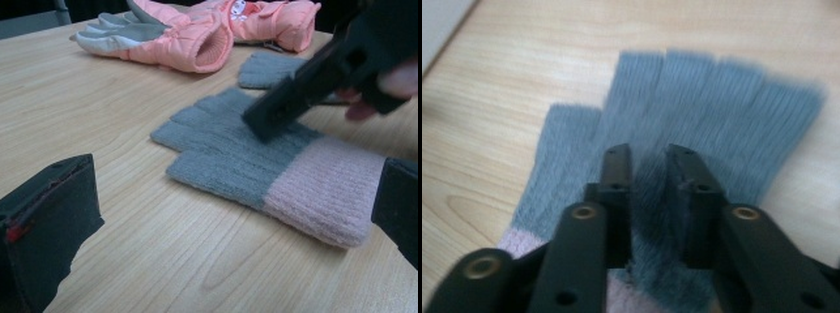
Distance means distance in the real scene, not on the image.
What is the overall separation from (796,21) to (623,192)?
5.17 inches

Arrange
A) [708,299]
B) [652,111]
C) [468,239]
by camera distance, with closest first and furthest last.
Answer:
[708,299] < [652,111] < [468,239]

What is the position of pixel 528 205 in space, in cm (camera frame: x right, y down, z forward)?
(-4.3, 2.0, 11.6)

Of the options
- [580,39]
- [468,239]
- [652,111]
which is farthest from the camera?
[580,39]

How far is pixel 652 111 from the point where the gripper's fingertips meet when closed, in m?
0.025

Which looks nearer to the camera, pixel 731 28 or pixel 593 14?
pixel 731 28

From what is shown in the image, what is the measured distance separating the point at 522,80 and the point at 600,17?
0.062 meters

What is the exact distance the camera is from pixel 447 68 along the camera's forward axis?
19.1 centimetres

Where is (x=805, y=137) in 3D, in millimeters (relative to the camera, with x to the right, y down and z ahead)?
(72, -8, 119)

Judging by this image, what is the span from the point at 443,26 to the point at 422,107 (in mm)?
61

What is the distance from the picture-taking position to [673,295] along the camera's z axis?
0.082 meters

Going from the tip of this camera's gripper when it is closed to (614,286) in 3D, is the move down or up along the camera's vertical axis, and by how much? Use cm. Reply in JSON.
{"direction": "down", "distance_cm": 3.4}

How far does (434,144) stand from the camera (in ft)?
0.545

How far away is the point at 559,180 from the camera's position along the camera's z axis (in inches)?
4.55

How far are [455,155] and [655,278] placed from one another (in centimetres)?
13.6

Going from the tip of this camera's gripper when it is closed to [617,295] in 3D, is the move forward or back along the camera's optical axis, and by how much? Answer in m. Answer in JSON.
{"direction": "back", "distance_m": 0.027}

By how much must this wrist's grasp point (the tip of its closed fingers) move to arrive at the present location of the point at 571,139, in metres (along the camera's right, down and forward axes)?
(-0.031, -0.014, 0.012)

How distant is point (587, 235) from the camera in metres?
0.062

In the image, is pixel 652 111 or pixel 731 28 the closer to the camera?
pixel 652 111

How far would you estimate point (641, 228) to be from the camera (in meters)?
0.092

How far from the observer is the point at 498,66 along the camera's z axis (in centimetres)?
18.0

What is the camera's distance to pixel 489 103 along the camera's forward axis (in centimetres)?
16.9

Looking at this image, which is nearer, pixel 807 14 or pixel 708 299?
pixel 708 299

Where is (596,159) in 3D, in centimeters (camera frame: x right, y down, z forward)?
(-1.4, 0.1, 11.1)

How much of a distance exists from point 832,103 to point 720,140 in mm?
61

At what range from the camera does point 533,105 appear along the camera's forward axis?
0.160 meters

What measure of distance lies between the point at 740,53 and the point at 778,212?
79 millimetres
